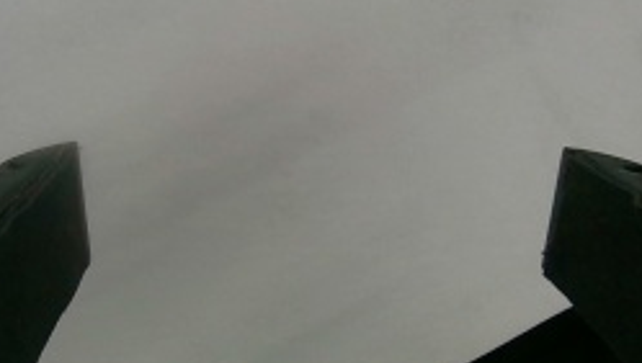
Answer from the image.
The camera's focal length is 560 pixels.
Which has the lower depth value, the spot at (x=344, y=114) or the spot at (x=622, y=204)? the spot at (x=622, y=204)
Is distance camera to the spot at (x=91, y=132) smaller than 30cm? yes
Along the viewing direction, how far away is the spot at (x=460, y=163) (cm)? 19.1cm
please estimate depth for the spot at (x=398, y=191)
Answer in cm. 18.9cm
